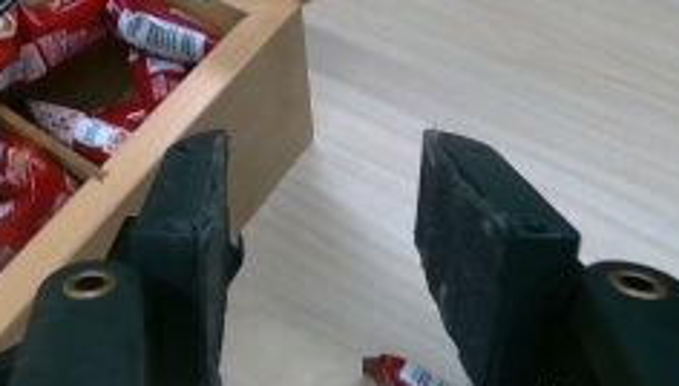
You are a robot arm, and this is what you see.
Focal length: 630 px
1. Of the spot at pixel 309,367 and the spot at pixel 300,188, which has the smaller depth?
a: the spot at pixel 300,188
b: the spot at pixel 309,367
b
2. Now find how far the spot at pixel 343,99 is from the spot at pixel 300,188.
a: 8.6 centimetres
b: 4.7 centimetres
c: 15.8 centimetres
b
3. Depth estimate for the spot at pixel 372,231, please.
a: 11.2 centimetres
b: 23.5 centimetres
b
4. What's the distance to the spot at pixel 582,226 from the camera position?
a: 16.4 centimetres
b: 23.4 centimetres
b
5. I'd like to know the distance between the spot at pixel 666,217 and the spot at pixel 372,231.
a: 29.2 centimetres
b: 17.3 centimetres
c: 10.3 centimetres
c
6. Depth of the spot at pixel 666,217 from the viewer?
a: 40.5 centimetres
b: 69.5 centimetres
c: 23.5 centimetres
c
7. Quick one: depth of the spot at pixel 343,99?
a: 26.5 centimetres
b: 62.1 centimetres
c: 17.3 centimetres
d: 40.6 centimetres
a
